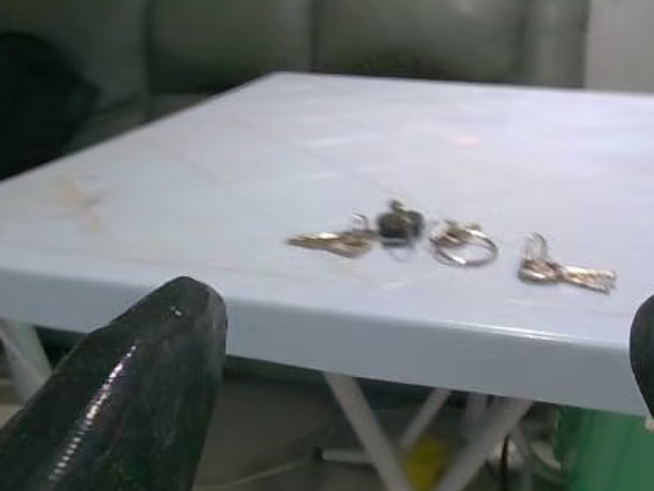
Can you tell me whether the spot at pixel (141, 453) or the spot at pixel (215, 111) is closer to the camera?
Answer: spot at pixel (141, 453)
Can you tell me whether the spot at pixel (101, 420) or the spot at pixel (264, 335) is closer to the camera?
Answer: spot at pixel (101, 420)
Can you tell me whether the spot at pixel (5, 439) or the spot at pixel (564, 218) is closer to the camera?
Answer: spot at pixel (5, 439)
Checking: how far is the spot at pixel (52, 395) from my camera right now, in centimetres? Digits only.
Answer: 6.7
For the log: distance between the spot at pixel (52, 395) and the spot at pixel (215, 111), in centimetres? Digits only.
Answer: 80.3
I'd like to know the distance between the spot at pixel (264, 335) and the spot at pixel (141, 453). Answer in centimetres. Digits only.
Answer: 30.0
